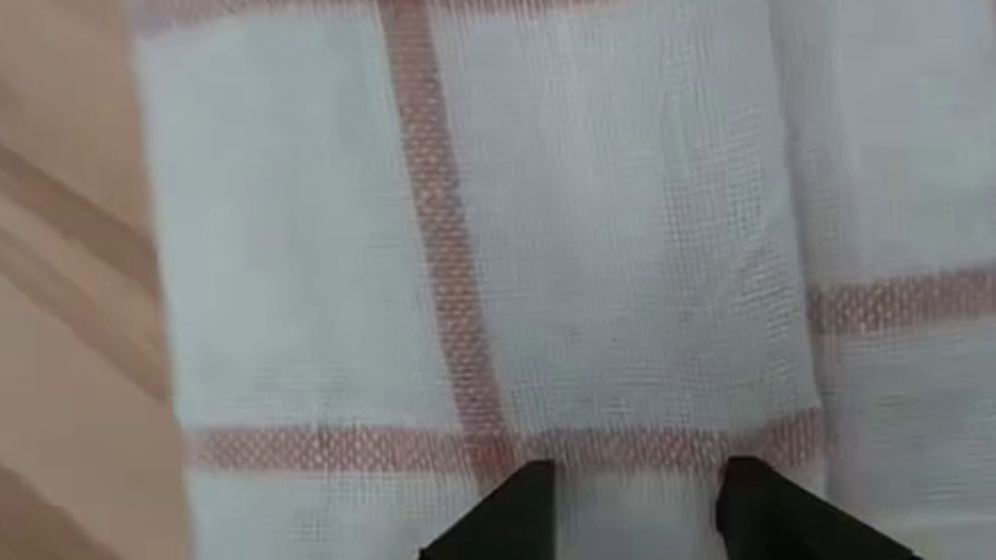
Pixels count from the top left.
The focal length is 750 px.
Viewed through the wrist-mounted camera, the towel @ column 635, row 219 is displaced vertically from the gripper's boresight by 38 millimetres up.
The sideways correction needed to align the end effector with the towel is 2 millimetres to the left.
Only counting the approach direction, the towel is forward of the fingertip plane by 17 millimetres.
